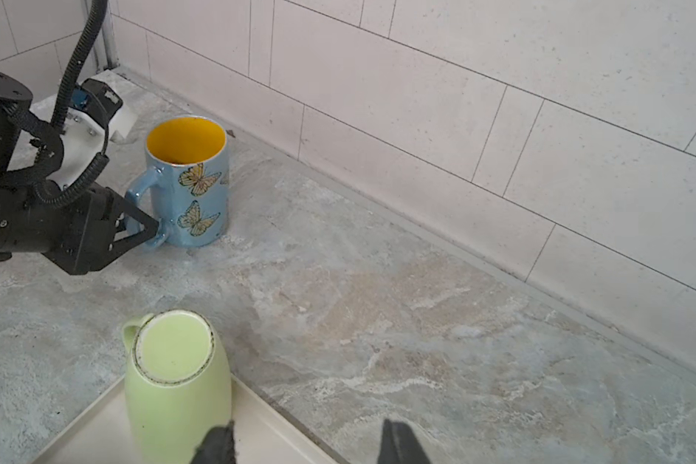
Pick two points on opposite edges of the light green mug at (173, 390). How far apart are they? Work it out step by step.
Real size ~ 7.6 cm
Edge pixels: (124, 392), (231, 388)
Apparent size = sqrt((231 - 124)**2 + (392 - 388)**2) = 107 px
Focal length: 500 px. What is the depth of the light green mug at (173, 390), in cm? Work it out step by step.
Depth = focal length * real size / apparent size = 500 * 7.6 / 107 = 35.5 cm
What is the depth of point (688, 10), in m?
0.394
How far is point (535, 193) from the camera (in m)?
0.543
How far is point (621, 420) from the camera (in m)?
0.458
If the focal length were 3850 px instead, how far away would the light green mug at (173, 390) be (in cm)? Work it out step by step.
Depth = focal length * real size / apparent size = 3850 * 7.6 / 107 = 273.5 cm
